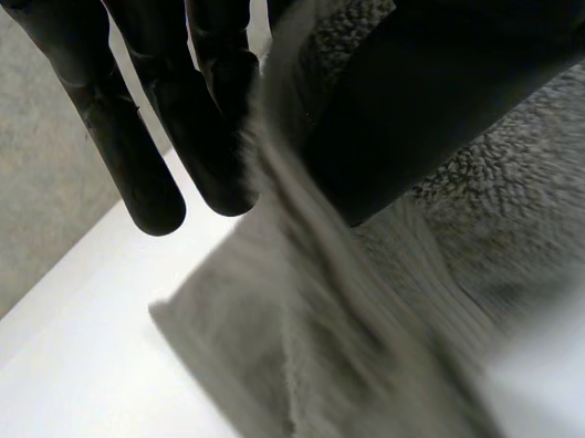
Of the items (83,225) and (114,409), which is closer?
(114,409)

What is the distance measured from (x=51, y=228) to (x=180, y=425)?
465 mm

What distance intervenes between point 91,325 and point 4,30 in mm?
402

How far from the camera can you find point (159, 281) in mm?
422

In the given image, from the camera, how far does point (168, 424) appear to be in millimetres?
285

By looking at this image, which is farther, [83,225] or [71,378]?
[83,225]

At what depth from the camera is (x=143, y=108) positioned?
0.655 metres

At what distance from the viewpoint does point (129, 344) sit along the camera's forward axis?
37.7 centimetres

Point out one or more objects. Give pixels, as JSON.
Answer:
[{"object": "towel", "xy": [368, 373]}]

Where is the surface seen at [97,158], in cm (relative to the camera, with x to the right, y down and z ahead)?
(-29.1, -9.0, 64.0)

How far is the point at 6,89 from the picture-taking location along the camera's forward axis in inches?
22.01

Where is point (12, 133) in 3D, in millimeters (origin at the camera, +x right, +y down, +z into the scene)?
(-379, -116, 574)

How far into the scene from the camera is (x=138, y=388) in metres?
0.327

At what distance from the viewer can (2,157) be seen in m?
0.574

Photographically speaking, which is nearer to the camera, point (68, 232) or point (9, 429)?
point (9, 429)

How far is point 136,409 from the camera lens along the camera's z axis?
31.2cm

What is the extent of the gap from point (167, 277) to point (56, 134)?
33.2cm

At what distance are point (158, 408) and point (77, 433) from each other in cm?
9.0
